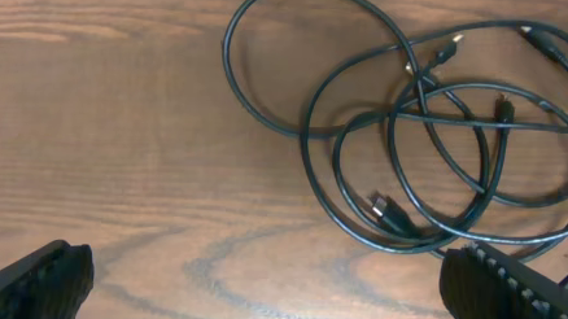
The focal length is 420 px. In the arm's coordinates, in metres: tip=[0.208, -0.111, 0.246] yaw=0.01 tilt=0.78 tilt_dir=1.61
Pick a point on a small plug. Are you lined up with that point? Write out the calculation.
Small plug: pixel (394, 222)
Going straight down, the gripper lands at: (277, 262)
Error right in the image ≈ 0.095 m
Error up in the image ≈ 0.032 m
Image right, in the arm's axes = (cos(yaw), sin(yaw)) = (cos(0.01), sin(0.01)) = (1.000, 0.010)
Image up, in the arm's axes = (-sin(yaw), cos(yaw)) = (-0.010, 1.000)
Move = error right × image right + error up × image up = 0.095 × (1.000, 0.010) + 0.032 × (-0.010, 1.000) = (0.095, 0.033) m
Target = tip + move = (0.208, -0.111) + (0.095, 0.033) = (0.303, -0.078) m
Distance to move = √(0.095² + 0.033²) = 0.101 m
Lined up (within 0.02 m)? 0.101 ≥ 0.02, so no
